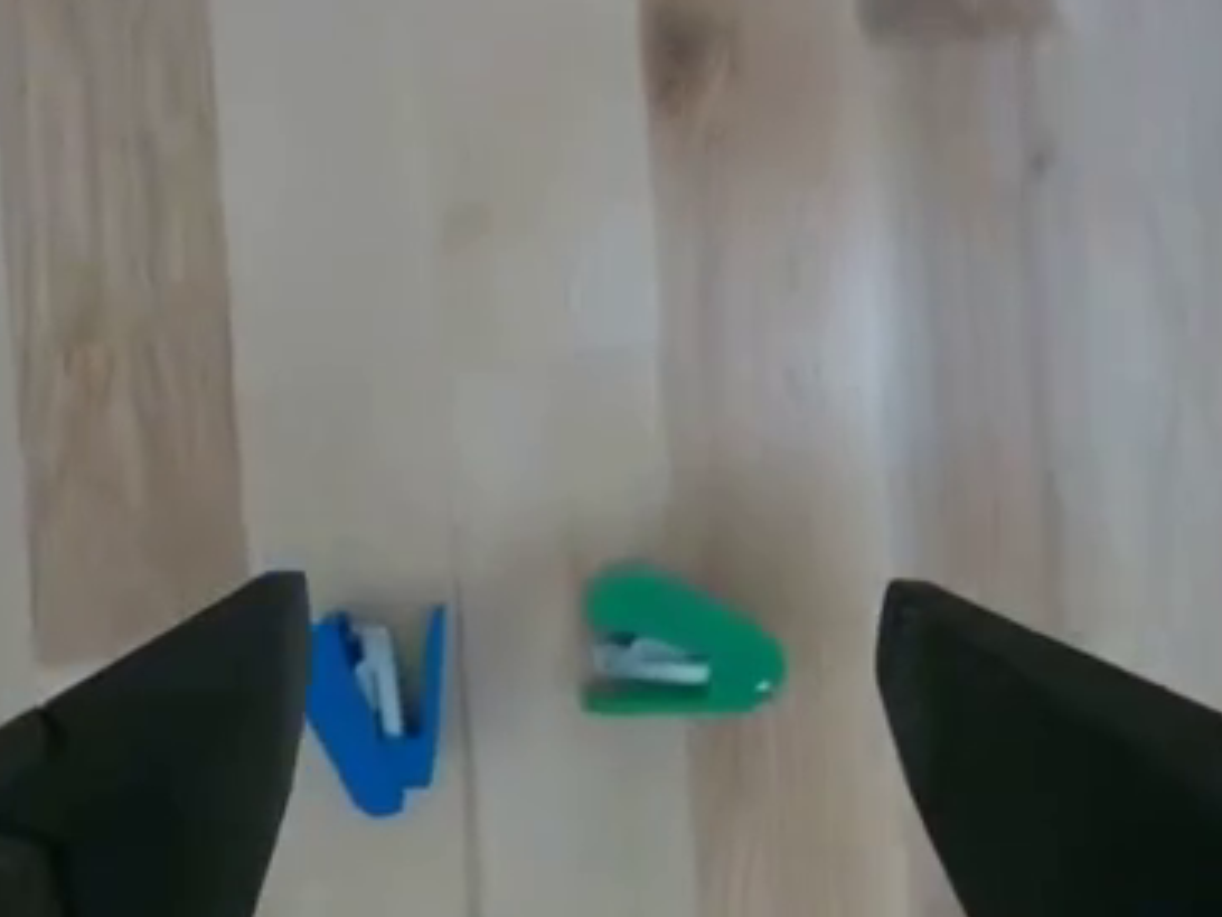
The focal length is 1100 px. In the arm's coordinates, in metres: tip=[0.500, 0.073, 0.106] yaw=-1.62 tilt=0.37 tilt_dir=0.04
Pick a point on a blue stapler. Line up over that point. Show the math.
Blue stapler: pixel (377, 730)
Spot straight below the gripper: (574, 535)
Offset right in the image ≈ -0.037 m
Offset up in the image ≈ -0.036 m
Image right, in the arm's axes = (cos(yaw), sin(yaw)) = (cos(-1.62), sin(-1.62)) = (-0.049, -0.999)
Image up, in the arm's axes = (-sin(yaw), cos(yaw)) = (0.999, -0.049)
Move = offset right × image right + offset up × image up = -0.037 × (-0.049, -0.999) + (-0.036) × (0.999, -0.049) = (-0.034, 0.039) m
Goal = tip + move = (0.500, 0.073) + (-0.034, 0.039) = (0.466, 0.112) m
Distance to move = √((-0.034)² + 0.039²) = 0.052 m
Lined up already (within 0.02 m)? 0.052 ≥ 0.02, so no
